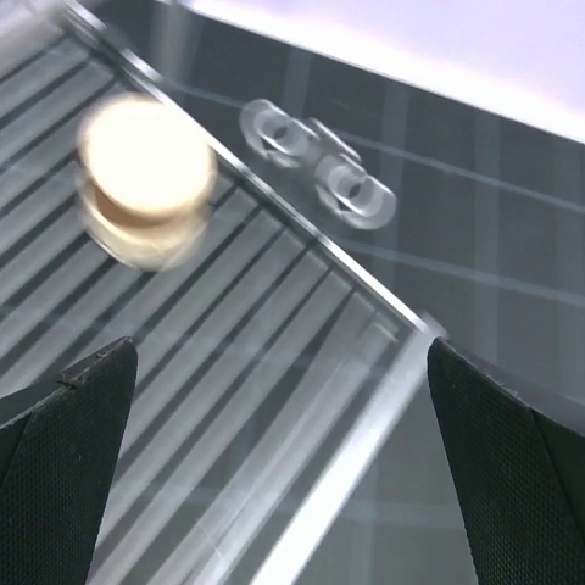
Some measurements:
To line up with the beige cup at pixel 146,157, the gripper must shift left.
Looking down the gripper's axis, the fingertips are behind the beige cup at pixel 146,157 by 0.141 m.
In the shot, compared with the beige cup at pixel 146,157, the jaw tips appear lower.
